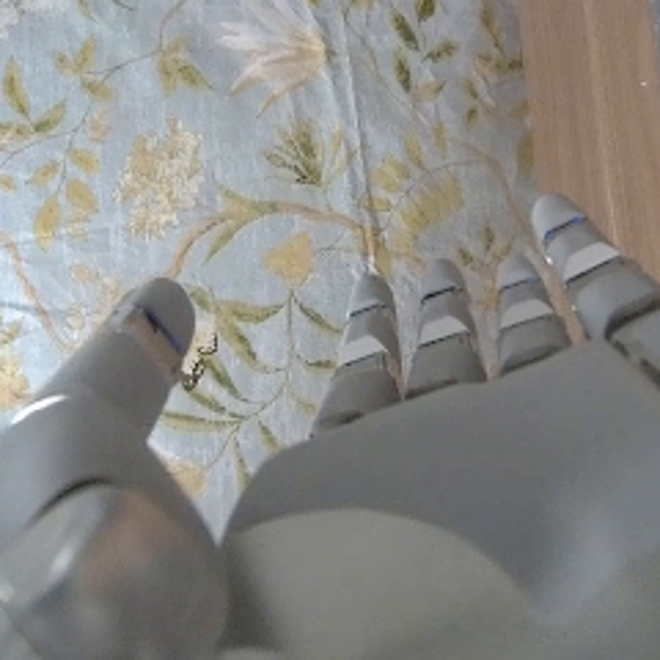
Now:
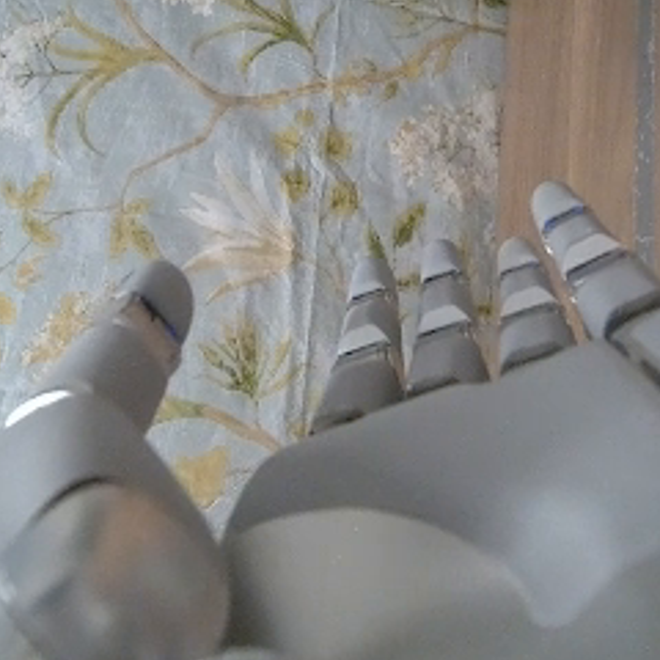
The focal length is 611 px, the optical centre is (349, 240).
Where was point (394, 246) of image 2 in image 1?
[419, 21]
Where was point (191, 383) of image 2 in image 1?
[262, 185]
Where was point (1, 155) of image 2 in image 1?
[45, 33]
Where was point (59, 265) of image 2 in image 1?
[123, 114]
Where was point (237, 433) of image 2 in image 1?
[314, 219]
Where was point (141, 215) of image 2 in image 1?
[181, 53]
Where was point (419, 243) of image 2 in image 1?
[442, 14]
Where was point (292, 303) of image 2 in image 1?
[336, 97]
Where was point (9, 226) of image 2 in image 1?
[71, 92]
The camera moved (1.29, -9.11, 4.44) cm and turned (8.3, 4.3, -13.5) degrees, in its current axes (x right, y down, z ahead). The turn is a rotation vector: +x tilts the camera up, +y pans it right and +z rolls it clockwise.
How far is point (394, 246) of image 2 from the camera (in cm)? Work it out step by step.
Match in image 1: (419, 21)
Lens distortion: small, but non-square pixels can throw off triangulation
Depth by eye ≈ 54.6 cm
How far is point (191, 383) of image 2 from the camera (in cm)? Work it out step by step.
Match in image 1: (262, 185)
Lens distortion: small, but non-square pixels can throw off triangulation
Depth by eye ≈ 47.9 cm
